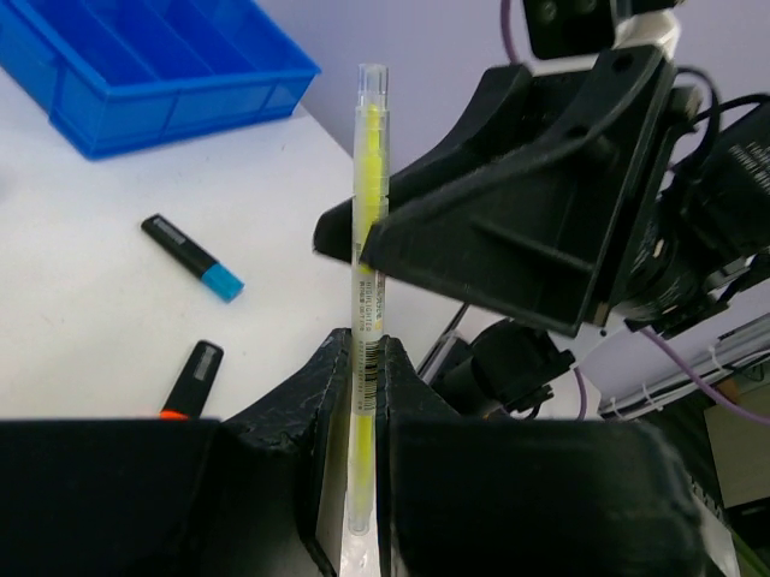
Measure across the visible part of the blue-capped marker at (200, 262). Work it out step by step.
True size ≈ 10.6 cm
Opposite edges: (147, 218), (237, 294)
Size in pixels = √((237 - 147)² + (294 - 218)²) = 118 px
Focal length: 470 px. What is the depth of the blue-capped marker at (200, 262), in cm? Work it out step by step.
Distance from the camera = focal length · true size / size in pixels = 470 · 10.6 / 118 = 42.2 cm
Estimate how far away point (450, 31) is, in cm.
65.0
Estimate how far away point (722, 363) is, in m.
0.65
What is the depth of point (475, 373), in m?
0.49
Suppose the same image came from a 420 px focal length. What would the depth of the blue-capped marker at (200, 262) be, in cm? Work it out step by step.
Distance from the camera = focal length · true size / size in pixels = 420 · 10.6 / 118 = 37.7 cm
